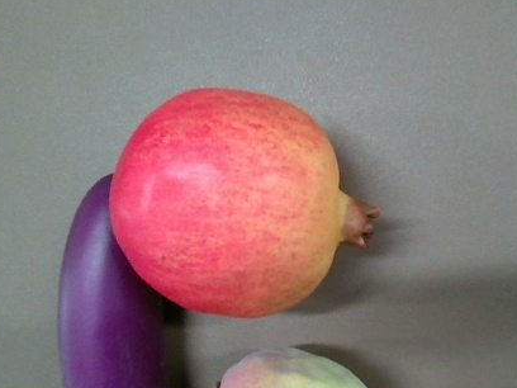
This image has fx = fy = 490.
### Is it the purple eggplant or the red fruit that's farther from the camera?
Farther: the purple eggplant

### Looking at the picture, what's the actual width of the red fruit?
Around 7.3 cm, I'd say.

